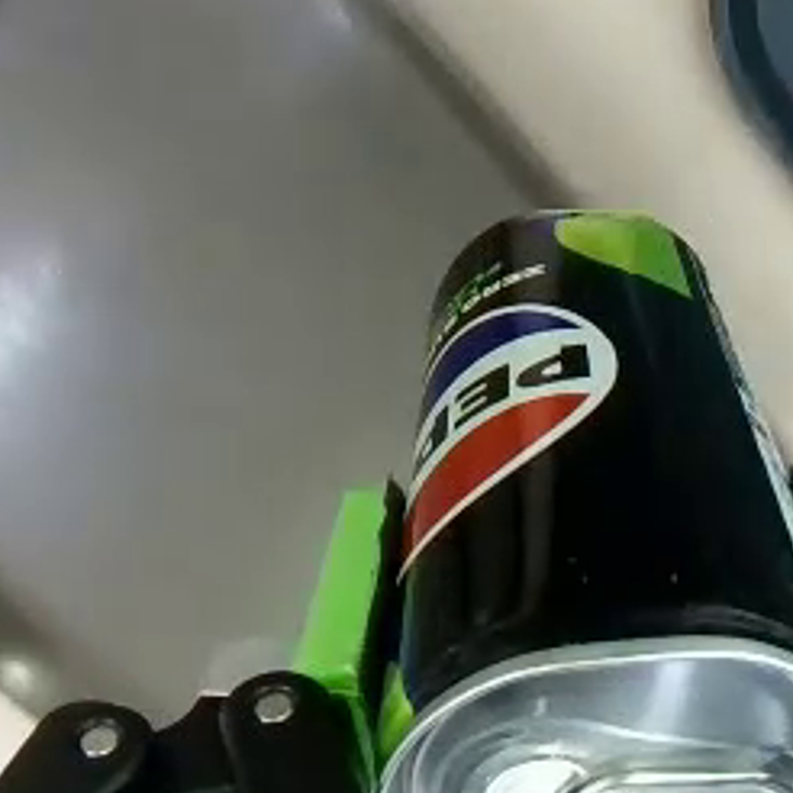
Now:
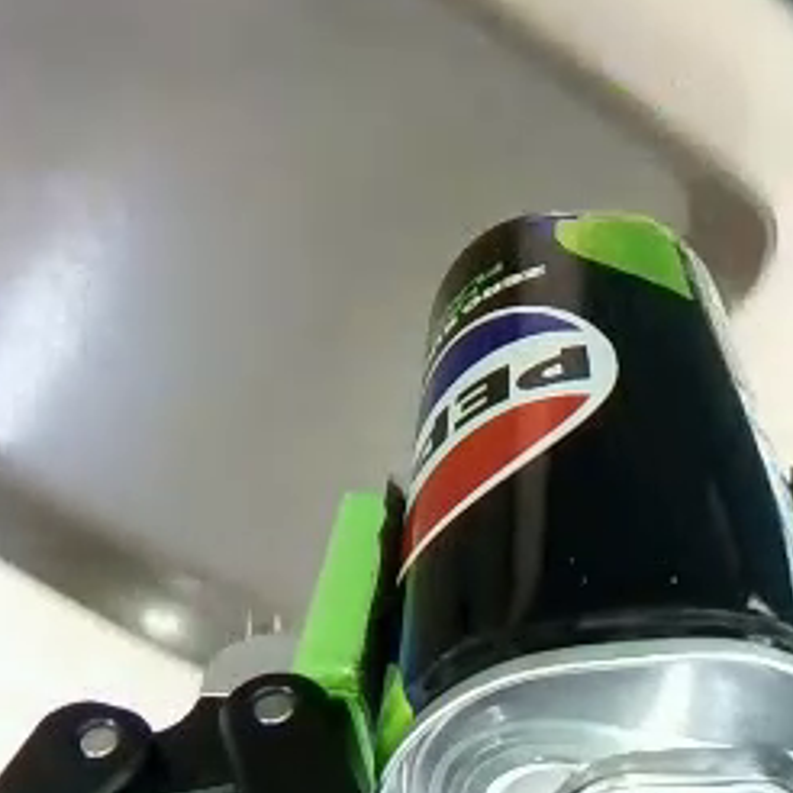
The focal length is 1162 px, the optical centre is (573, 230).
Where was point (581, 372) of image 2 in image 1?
moved
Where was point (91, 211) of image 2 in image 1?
[112, 311]
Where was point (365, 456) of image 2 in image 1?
hidden
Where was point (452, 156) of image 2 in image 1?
hidden
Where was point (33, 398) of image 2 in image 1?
[2, 475]
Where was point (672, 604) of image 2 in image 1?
on the gripper
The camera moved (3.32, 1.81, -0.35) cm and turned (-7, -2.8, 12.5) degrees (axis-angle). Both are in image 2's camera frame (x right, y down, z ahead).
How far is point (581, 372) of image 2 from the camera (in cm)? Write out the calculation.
In image 1: it moved, so can't triangulate
Depth by eye ≈ 13.4 cm
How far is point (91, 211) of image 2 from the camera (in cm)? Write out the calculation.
In image 1: (112, 311)
Lens distortion: too large to triangulate
Depth by eye ≈ 35.2 cm
